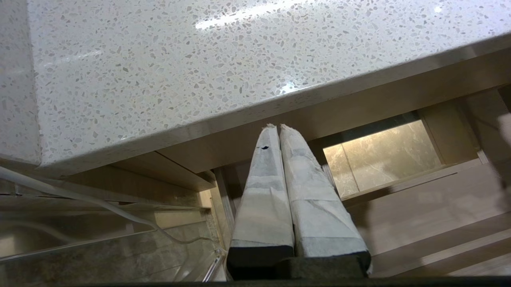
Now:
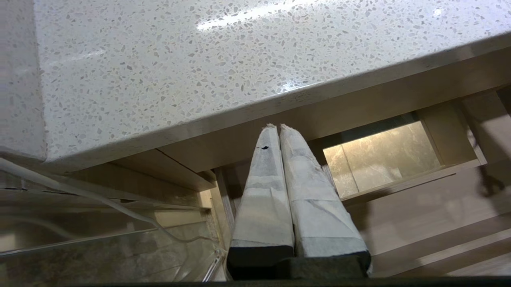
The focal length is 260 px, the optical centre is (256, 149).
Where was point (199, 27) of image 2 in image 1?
[196, 27]
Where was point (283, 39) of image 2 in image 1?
[282, 40]
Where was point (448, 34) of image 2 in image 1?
[451, 34]
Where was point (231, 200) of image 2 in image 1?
[231, 200]
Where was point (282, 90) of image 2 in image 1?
[282, 92]
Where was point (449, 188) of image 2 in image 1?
[450, 187]
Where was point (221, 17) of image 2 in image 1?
[219, 17]
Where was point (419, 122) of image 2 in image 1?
[420, 121]
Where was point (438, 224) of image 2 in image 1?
[438, 223]
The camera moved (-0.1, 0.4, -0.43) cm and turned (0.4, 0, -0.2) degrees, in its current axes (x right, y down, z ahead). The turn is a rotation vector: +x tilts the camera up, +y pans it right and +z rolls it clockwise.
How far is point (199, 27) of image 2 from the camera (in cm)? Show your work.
Same point in image 1: (196, 27)
Lens distortion: small
With the camera's turn undone = (196, 27) rotated by (-0.4, 0, 0.2) degrees = (197, 29)
Disparity in x = 197 - 199 = -2 px, too small to triangulate
Depth ≈ 23.4 cm
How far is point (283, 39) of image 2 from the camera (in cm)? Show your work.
Same point in image 1: (282, 40)
Lens distortion: small
With the camera's turn undone = (282, 40) rotated by (-0.4, 0, 0.2) degrees = (282, 42)
Disparity in y = 42 - 39 = 3 px, too small to triangulate
Depth ≈ 23.0 cm
